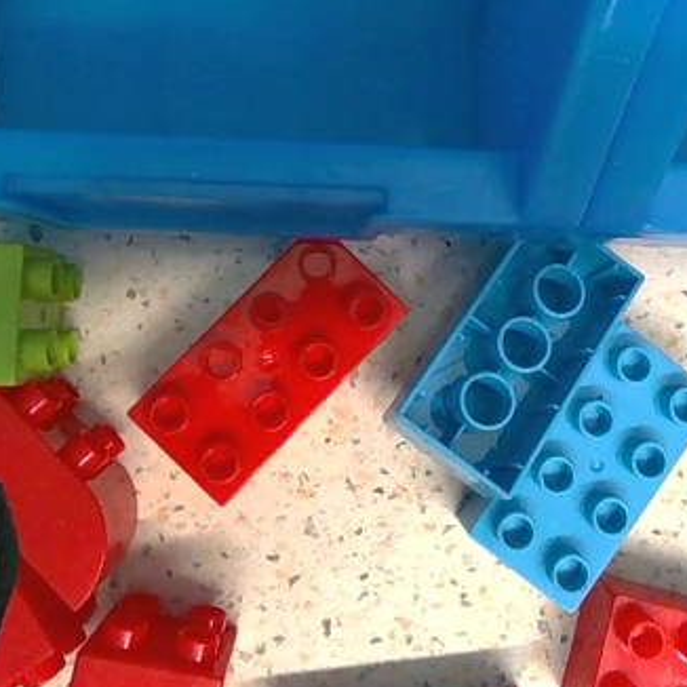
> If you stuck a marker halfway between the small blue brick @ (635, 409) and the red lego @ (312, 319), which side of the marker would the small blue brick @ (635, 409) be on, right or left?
right
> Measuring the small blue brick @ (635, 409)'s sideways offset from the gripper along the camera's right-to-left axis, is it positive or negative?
negative
